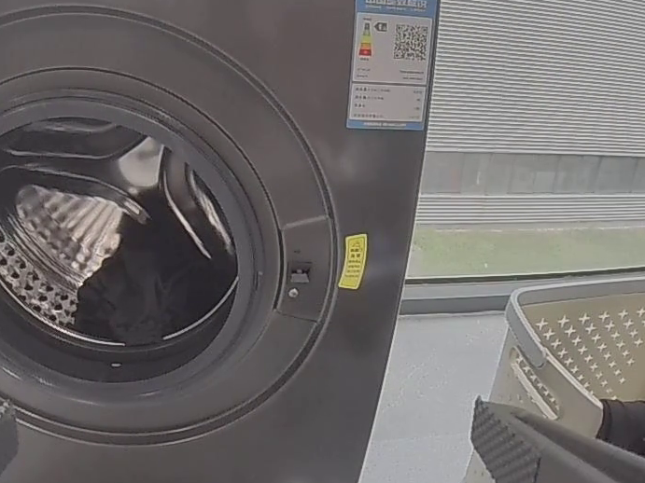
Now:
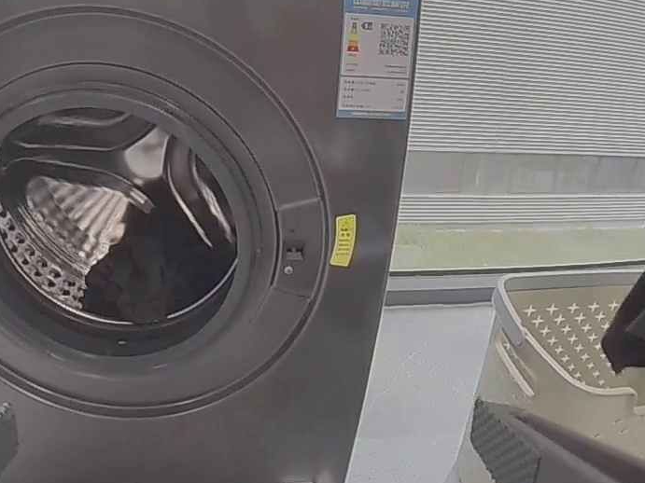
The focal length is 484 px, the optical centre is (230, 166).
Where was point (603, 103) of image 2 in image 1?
[609, 105]
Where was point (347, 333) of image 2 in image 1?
[356, 355]
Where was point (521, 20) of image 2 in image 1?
[526, 22]
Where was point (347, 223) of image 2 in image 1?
[358, 243]
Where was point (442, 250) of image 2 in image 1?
[442, 251]
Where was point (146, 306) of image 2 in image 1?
[140, 326]
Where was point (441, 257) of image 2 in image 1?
[441, 260]
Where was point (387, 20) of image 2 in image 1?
[403, 20]
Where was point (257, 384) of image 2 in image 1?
[259, 409]
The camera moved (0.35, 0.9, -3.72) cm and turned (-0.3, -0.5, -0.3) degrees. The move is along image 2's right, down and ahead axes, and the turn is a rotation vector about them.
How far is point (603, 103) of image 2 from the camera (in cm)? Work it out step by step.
Match in image 1: (609, 105)
Lens distortion: too large to triangulate
Depth ≈ 104.7 cm
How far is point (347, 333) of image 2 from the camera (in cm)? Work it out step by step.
Match in image 1: (356, 355)
Lens distortion: too large to triangulate
Depth ≈ 49.5 cm
